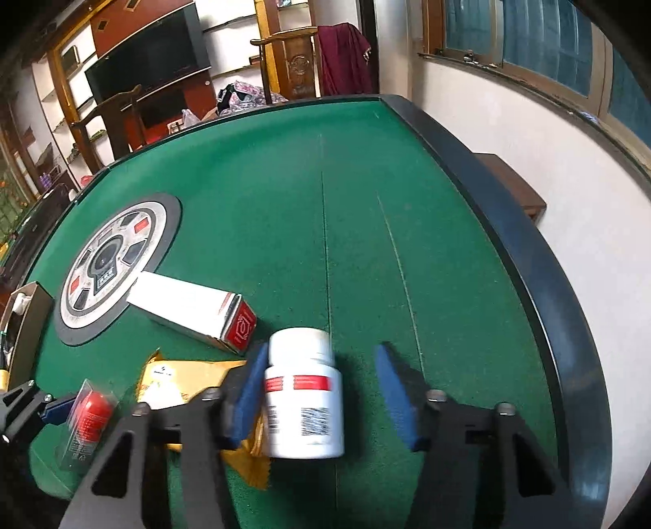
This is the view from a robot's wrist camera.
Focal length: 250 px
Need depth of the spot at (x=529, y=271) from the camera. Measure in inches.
Around 5.4 inches.
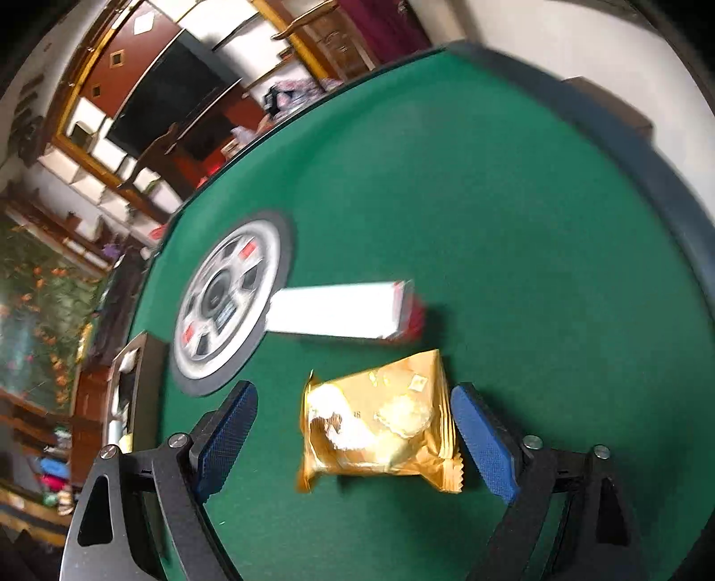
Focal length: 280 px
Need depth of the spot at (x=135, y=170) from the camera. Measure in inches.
Around 27.0 inches.
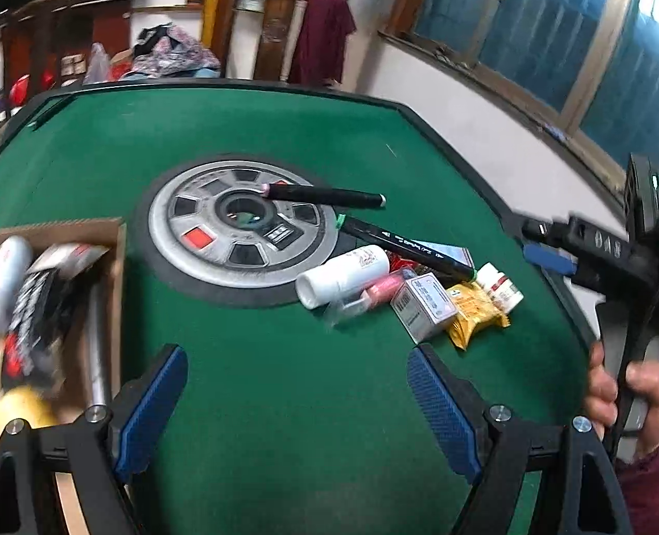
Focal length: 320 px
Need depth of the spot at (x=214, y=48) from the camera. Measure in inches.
Around 62.4 inches.
